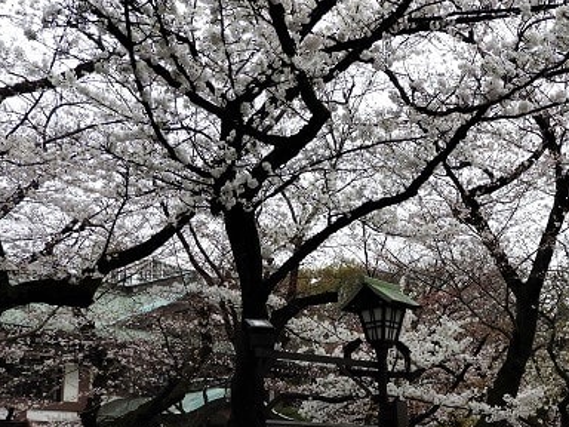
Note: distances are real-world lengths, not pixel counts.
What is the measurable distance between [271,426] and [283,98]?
739 cm

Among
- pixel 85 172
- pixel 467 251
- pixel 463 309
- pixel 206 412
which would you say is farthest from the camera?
pixel 206 412

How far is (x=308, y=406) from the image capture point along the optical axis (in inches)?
796

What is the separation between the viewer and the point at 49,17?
32.5ft

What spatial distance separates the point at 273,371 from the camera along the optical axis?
21348 mm

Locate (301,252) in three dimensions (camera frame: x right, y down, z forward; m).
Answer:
(0.24, 0.54, 10.68)

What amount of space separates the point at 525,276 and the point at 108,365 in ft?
39.8

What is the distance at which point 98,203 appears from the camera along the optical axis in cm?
1313

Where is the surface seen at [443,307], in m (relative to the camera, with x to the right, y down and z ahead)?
(4.31, 2.54, 20.58)

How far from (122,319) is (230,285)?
26.3 feet

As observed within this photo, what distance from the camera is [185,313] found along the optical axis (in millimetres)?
24419

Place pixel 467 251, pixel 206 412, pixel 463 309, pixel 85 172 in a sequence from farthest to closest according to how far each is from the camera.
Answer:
1. pixel 206 412
2. pixel 463 309
3. pixel 467 251
4. pixel 85 172

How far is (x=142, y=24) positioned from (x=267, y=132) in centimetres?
184

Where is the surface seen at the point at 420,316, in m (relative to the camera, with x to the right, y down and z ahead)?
(3.41, 2.59, 19.21)

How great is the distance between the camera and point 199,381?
80.5ft

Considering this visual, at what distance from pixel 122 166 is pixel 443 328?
788 centimetres

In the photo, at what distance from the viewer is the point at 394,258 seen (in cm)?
1960

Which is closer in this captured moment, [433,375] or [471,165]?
[471,165]

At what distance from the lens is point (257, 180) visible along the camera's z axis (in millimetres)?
9521

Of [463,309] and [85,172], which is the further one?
[463,309]

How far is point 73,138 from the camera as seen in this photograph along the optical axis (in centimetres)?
1206

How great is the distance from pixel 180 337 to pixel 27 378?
445cm

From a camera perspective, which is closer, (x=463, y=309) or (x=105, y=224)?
(x=105, y=224)
